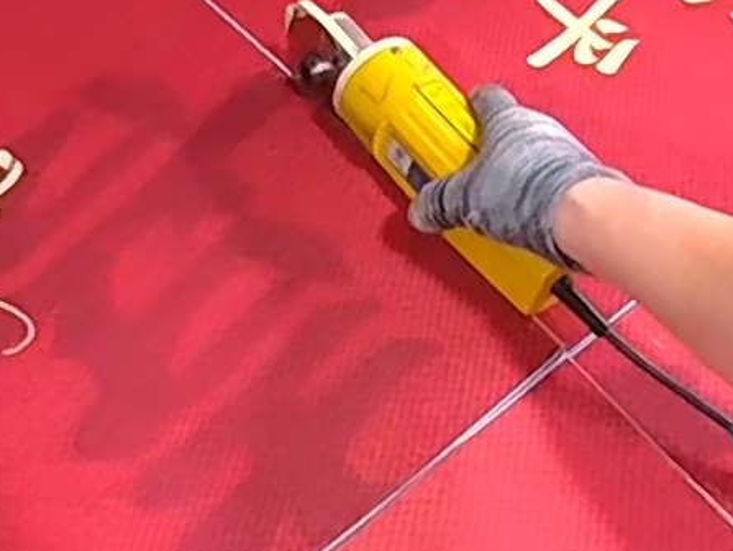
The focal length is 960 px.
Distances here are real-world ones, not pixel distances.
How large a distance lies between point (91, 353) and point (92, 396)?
2.6 centimetres

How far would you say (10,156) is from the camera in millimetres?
624

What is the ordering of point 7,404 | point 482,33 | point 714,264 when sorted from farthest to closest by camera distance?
point 482,33, point 7,404, point 714,264

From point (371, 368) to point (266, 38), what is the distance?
251 mm

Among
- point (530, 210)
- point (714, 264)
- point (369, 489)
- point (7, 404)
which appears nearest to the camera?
point (714, 264)

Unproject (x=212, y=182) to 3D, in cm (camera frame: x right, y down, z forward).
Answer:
(-9.3, -5.6, 58.9)

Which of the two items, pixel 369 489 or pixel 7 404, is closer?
pixel 369 489

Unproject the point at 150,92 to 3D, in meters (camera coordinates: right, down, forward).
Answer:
(-0.141, -0.120, 0.638)

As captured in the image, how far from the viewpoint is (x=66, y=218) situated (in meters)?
0.595

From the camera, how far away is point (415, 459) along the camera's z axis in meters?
0.489

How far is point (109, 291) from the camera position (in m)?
0.560

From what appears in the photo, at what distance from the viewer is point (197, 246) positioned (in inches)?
22.24

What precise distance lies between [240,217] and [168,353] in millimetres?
91

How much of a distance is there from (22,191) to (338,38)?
22.1 cm

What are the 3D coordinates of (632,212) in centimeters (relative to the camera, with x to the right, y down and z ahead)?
(11.0, -2.6, 39.2)

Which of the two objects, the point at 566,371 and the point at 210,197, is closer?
the point at 566,371

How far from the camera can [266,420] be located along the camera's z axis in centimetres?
50.9

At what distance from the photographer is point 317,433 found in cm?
50.1

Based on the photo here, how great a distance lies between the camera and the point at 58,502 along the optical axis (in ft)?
1.646

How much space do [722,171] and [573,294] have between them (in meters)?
0.147

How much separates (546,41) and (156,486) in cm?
36.7

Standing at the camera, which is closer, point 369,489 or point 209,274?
point 369,489

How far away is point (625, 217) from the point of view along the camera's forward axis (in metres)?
0.394
